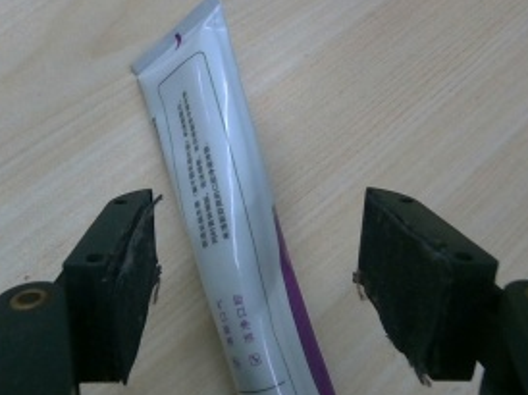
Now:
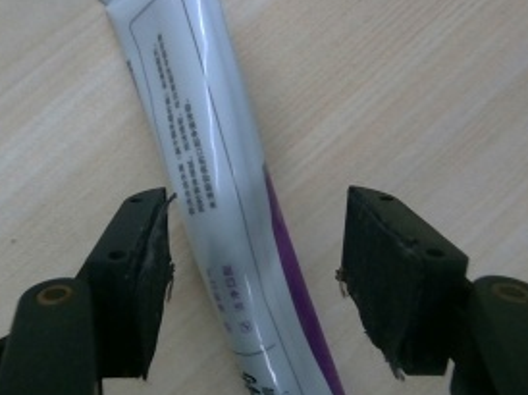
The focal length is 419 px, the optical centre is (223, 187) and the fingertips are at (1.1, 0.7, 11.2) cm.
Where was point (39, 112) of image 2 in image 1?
[68, 159]
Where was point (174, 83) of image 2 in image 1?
[195, 131]
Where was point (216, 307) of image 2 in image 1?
[225, 341]
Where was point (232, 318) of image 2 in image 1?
[241, 352]
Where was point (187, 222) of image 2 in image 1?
[199, 256]
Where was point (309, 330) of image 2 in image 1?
[316, 371]
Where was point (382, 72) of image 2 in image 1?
[377, 140]
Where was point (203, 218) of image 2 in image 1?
[215, 249]
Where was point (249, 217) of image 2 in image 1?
[259, 246]
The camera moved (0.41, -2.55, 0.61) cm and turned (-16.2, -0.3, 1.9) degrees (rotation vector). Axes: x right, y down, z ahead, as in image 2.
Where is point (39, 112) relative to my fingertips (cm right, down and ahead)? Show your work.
In image 1: (68, 159)
Lens distortion: small
With the camera's turn undone = (68, 159) rotated by (16.2, 0.3, -1.9) degrees = (58, 40)
Shift in y = 40 - 112 = -72 px
Pixels from centre = 40 - 187 = -147 px
Depth = (focal length × move down - pixels from centre × move ahead) / shift = (419 × (-2.55) - (-147) × 0.61) / (-72) = (-1068.45 - (-89.67)) / (-72) = -978.78 / (-72) = 13.6 cm
Right of the camera = (x - centre x) × depth / focal length = (39 - 223) × 13.6 / 419 = -6.0 cm
Down from the camera = (y - centre y) × depth / focal length = (112 - 187) × 13.6 / 419 = -2.4 cm
From the fingertips = (right, down, depth) - fingertips = (-6.0, -2.4, 13.6) - (1.1, 0.7, 11.2) = (-7.1, -3.1, 2.4) cm
Between the fingers? no
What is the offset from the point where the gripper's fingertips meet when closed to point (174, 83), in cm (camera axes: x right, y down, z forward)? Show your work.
In image 1: (195, 131)
Lens distortion: small
With the camera's turn undone = (195, 131) rotated by (16.2, 0.3, -1.9) degrees = (191, 3)
Shift in y = 3 - 83 = -80 px
Pixels from centre = 3 - 187 = -184 px
Depth = (focal length × move down - pixels from centre × move ahead) / shift = (419 × (-2.55) - (-184) × 0.61) / (-80) = (-1068.45 - (-112.24)) / (-80) = -956.21 / (-80) = 12.0 cm
Right of the camera = (x - centre x) × depth / focal length = (174 - 223) × 12.0 / 419 = -1.4 cm
Down from the camera = (y - centre y) × depth / focal length = (83 - 187) × 12.0 / 419 = -3.0 cm
From the fingertips = (right, down, depth) - fingertips = (-1.4, -3.0, 12.0) - (1.1, 0.7, 11.2) = (-2.5, -3.7, 0.8) cm
Between the fingers? no
